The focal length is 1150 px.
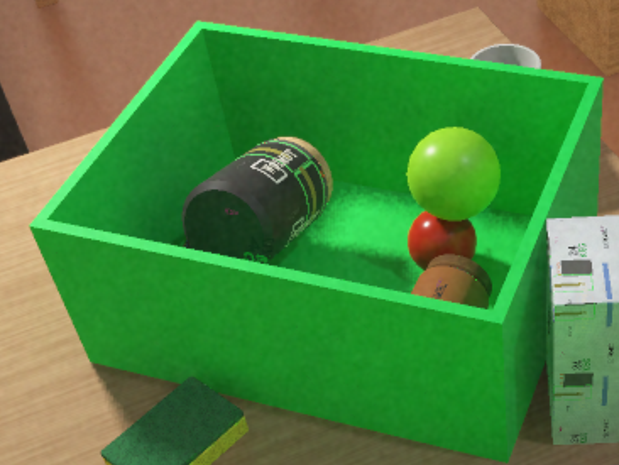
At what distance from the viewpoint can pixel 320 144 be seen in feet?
3.88

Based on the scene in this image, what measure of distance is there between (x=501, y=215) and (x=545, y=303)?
205 mm

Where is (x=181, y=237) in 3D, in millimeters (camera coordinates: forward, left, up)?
(1172, 127, -6)

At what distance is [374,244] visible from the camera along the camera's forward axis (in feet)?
3.71

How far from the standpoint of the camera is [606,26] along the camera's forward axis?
8.211 ft

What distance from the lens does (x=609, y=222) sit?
2.843ft

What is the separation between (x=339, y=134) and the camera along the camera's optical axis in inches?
45.71

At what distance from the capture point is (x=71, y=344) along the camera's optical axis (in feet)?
3.60

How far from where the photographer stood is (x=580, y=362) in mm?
853

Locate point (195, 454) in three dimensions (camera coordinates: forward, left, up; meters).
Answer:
(0.945, 0.094, -0.181)

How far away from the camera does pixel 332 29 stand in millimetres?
2872

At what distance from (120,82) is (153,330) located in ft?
6.28

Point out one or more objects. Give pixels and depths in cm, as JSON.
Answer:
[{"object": "sponge", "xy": [175, 442], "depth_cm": 95.6}]
